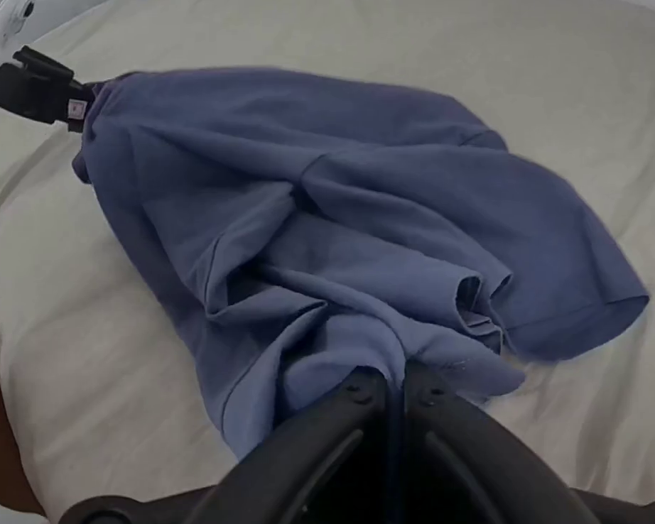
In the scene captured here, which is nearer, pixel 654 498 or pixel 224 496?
pixel 224 496

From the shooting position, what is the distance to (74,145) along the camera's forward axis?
1.310ft

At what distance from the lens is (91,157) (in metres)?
0.259

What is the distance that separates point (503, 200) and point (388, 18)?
41.2 cm

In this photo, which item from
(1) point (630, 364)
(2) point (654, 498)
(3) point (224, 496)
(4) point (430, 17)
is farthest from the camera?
(4) point (430, 17)

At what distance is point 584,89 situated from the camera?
34.9 cm

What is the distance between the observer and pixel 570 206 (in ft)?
0.697

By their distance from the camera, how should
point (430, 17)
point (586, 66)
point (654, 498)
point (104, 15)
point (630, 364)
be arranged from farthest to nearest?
point (104, 15), point (430, 17), point (586, 66), point (630, 364), point (654, 498)

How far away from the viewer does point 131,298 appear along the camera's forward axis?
0.272 metres

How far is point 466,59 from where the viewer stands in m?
0.404

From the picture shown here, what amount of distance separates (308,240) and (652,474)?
23.3cm

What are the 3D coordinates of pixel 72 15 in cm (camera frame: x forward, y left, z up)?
(85.4, 75.2, 63.0)

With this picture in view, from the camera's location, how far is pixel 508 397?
0.650 feet

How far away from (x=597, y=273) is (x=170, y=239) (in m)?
0.257

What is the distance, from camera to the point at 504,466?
0.211 feet

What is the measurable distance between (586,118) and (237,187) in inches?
12.93

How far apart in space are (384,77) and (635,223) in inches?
11.33

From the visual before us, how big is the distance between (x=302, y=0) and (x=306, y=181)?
1.706 ft

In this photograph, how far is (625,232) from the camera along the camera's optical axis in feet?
0.783

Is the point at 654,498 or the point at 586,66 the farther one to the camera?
the point at 586,66

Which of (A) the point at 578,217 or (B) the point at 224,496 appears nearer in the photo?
(B) the point at 224,496

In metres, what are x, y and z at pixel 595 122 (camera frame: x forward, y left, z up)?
(0.314, -0.258, 0.129)

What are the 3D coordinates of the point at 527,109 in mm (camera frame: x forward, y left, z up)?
(336, -192, 145)
